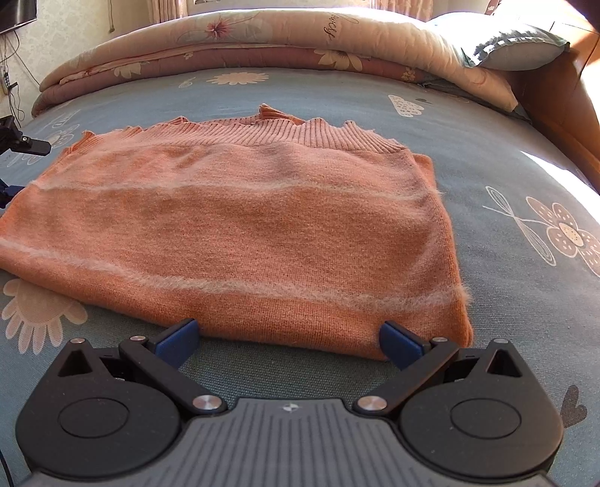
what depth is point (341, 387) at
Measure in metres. Roughly 0.13 m from the viewpoint.
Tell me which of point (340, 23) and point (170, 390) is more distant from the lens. Probably point (340, 23).
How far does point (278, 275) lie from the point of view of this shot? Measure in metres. It's roughly 0.16 m from the lens.
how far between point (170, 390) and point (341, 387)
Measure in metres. Approximately 0.10 m.
